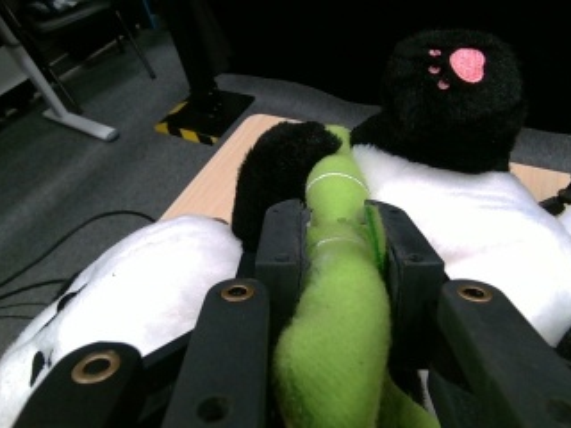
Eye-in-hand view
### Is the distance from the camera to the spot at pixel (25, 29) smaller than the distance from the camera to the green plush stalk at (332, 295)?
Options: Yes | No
No

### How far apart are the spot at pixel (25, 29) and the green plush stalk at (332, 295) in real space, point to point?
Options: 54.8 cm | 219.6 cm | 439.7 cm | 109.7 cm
219.6 cm

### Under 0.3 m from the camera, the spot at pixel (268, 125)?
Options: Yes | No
No

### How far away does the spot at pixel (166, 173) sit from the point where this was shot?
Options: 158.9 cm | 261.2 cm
158.9 cm

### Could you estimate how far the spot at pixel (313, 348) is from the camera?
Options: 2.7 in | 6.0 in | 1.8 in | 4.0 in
2.7 in

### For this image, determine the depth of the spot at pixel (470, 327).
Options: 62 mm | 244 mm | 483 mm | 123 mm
62 mm

